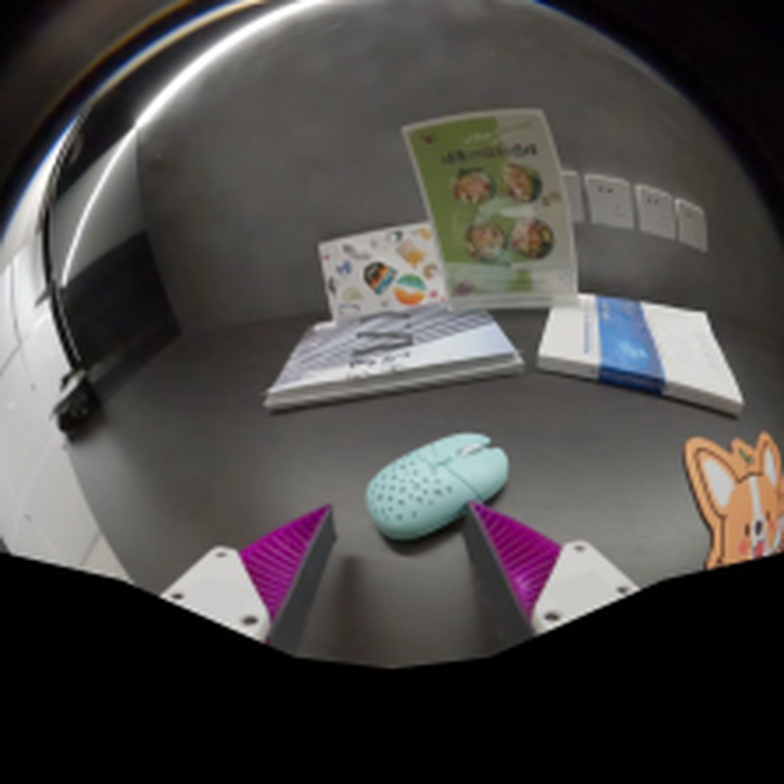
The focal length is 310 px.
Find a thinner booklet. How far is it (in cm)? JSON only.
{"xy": [421, 348], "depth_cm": 38.1}
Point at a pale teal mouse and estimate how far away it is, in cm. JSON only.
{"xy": [428, 488], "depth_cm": 18.4}
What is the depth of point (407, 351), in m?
0.381
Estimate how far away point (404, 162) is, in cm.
41.1
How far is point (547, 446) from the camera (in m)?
0.229
